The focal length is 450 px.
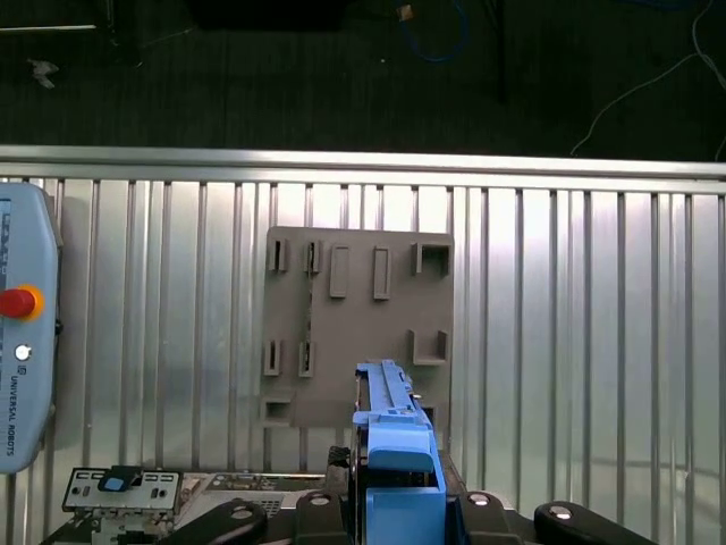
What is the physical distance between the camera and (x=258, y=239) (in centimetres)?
49.9

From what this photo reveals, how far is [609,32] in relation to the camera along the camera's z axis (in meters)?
1.345

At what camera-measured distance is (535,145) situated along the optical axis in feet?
4.347

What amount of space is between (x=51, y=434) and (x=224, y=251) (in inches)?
10.86

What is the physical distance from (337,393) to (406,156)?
0.274 metres

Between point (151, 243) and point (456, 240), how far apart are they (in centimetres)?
34.1

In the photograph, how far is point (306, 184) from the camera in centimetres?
50.3

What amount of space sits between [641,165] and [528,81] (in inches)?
37.45

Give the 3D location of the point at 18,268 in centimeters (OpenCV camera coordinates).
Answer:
(-34.8, -1.0, 44.8)

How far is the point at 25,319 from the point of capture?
447 mm

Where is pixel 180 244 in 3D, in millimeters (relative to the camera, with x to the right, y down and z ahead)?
(-203, -37, 497)

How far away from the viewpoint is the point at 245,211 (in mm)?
500

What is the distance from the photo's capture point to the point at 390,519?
0.112 meters

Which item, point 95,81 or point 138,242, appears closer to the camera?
point 138,242

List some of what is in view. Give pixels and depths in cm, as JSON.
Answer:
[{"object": "grey fixture plate", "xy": [357, 324], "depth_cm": 48.9}, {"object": "teach pendant", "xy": [19, 329], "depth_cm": 44.7}]

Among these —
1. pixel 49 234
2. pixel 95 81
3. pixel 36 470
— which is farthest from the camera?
pixel 95 81

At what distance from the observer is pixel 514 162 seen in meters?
0.507

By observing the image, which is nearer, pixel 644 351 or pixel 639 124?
pixel 644 351
